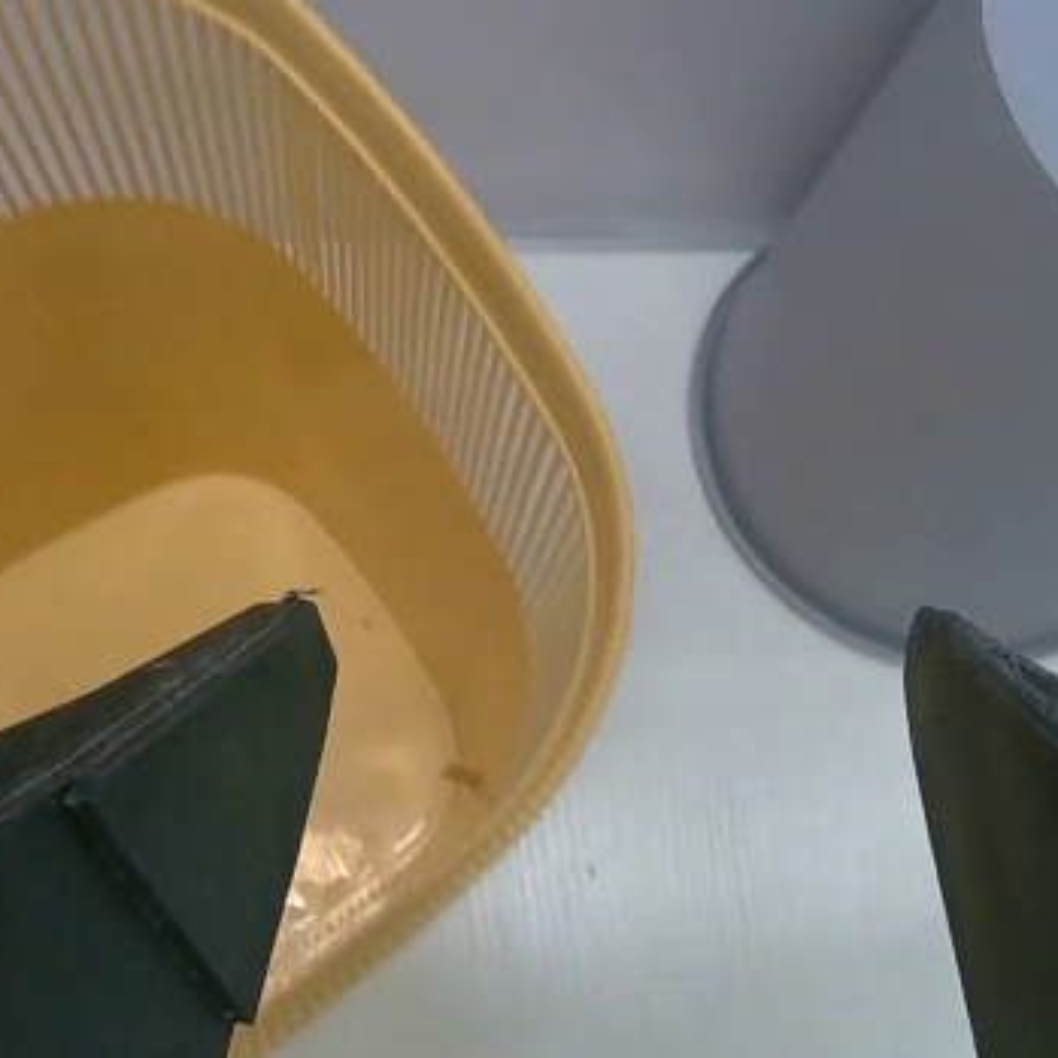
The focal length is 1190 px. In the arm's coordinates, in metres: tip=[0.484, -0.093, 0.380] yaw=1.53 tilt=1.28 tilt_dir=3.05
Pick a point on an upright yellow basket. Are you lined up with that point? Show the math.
Upright yellow basket: pixel (438, 338)
Where the gripper would land, going straight down: (549, 734)
Error right in the picture ~ -0.027 m
Error up in the picture ~ 0.100 m
Picture right, in the arm's axes = (cos(yaw), sin(yaw)) = (cos(1.53), sin(1.53)) = (0.041, 0.999)
Picture up, in the arm's axes = (-sin(yaw), cos(yaw)) = (-0.999, 0.041)
Move = error right * picture right + error up * picture up = -0.027 * (0.041, 0.999) + 0.100 * (-0.999, 0.041) = (-0.101, -0.023) m
Goal = tip + move = (0.484, -0.093) + (-0.101, -0.023) = (0.383, -0.116) m
Distance to move = sqrt((-0.101)**2 + (-0.023)**2) = 0.104 m
Lined up (within 0.02 m)? 0.104 >= 0.02, so no
